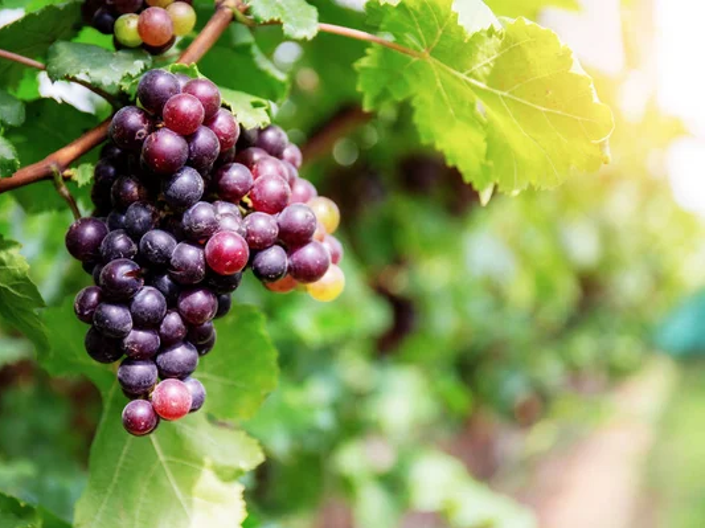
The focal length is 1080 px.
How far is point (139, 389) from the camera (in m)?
0.484
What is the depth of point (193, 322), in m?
0.492
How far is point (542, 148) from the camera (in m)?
0.540
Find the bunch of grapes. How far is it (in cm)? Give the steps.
Location: (191, 237)
Edges: (127, 430), (230, 113)
Size in pixels = sqrt((230 - 127)**2 + (430 - 113)**2) = 333 px
Actual size ~ 15.3 cm
Depth = focal length * actual size / size in pixels = 1080 * 15.3 / 333 = 49.6 cm
